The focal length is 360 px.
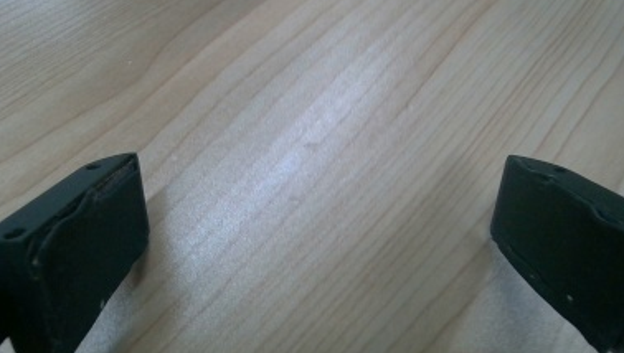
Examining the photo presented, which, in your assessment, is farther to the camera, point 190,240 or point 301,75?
point 301,75

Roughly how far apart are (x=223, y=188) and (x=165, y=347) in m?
0.043

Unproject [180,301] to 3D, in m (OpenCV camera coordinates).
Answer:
(-0.034, 0.032, 0.091)

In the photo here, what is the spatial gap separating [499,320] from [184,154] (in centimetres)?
10.0

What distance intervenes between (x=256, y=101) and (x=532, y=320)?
0.334ft

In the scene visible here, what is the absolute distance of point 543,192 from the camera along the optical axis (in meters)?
0.076

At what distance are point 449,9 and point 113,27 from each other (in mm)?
128

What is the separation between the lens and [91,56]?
4.59 inches

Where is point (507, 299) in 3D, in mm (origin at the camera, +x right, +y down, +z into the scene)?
(54, 34, 101)

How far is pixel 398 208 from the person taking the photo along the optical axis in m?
0.107

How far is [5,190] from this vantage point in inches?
3.81

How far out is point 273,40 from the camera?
12.7 centimetres

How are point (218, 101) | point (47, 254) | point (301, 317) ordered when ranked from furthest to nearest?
point (218, 101)
point (301, 317)
point (47, 254)

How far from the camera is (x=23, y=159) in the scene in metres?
0.101

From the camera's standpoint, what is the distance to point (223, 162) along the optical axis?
107 millimetres

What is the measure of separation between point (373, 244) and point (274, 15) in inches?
3.56

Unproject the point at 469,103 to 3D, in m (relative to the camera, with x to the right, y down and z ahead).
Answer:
(0.054, -0.025, 0.125)

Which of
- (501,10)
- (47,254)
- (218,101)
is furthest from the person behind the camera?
(501,10)

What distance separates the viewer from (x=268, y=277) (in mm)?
96

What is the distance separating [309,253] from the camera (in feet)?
0.326

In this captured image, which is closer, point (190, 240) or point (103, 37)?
point (190, 240)

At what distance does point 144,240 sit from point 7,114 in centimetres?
6.3
